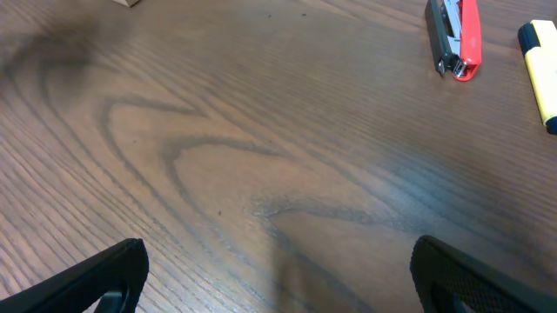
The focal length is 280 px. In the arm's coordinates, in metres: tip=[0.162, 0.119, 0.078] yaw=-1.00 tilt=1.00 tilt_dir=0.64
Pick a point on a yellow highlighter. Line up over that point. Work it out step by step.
Yellow highlighter: pixel (538, 31)
Spot straight below the gripper: (292, 292)
Offset right in the image ≈ 0.217 m
Offset up in the image ≈ 0.199 m
Image right, in the arm's axes = (cos(yaw), sin(yaw)) = (cos(-1.00), sin(-1.00)) = (0.540, -0.841)
Image up, in the arm's axes = (-sin(yaw), cos(yaw)) = (0.841, 0.540)
Move = offset right · image right + offset up · image up = 0.217 · (0.540, -0.841) + 0.199 · (0.841, 0.540) = (0.285, -0.075) m
Goal = tip + move = (0.162, 0.119) + (0.285, -0.075) = (0.447, 0.044) m
Length of the move = √(0.285² + (-0.075)²) = 0.295 m
Lined up before the move (within 0.02 m)? 0.295 ≥ 0.02, so no
